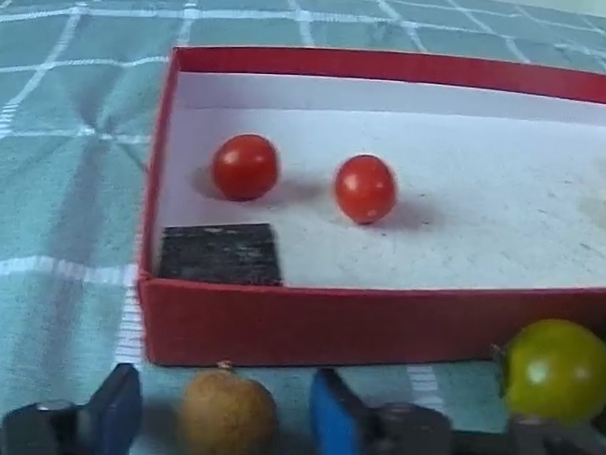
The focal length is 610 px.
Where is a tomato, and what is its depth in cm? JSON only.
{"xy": [366, 186], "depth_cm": 23.0}
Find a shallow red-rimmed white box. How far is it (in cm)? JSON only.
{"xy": [498, 237], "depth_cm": 23.8}
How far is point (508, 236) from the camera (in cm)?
23.9
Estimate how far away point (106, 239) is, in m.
0.23
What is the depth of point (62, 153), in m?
0.28
